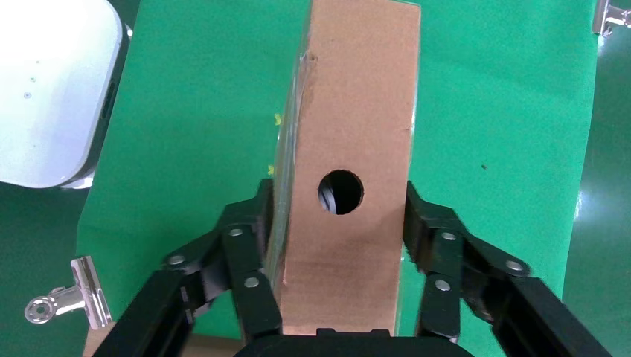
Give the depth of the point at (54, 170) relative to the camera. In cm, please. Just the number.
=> 33.2
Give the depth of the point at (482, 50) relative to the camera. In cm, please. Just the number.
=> 39.5
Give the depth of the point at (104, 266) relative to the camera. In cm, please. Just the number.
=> 33.5
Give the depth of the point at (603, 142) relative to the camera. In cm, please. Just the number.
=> 42.6
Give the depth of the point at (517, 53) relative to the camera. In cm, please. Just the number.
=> 40.0
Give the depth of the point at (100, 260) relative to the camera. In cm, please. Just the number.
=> 33.5
